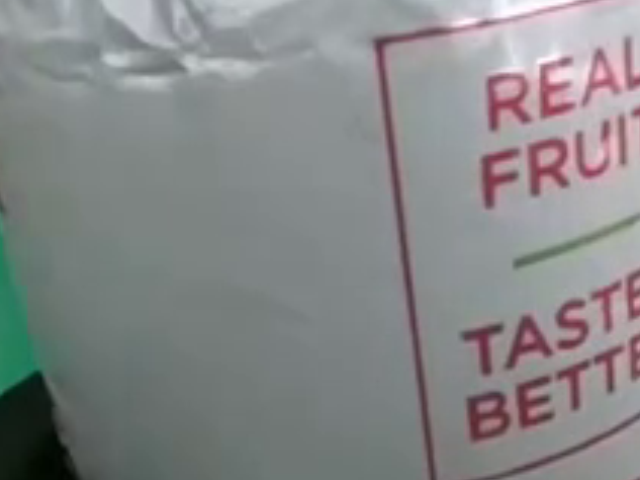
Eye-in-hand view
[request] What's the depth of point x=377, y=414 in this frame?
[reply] Its depth is about 7 centimetres.
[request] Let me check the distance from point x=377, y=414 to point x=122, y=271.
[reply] I'd say 2 centimetres.
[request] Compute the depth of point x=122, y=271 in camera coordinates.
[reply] 7 centimetres.
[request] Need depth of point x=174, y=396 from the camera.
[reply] It's about 7 centimetres away.
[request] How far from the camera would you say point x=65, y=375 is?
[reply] It's about 8 centimetres away.
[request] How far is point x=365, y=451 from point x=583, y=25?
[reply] My estimate is 3 centimetres.
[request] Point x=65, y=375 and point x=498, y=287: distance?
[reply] About 3 centimetres apart.
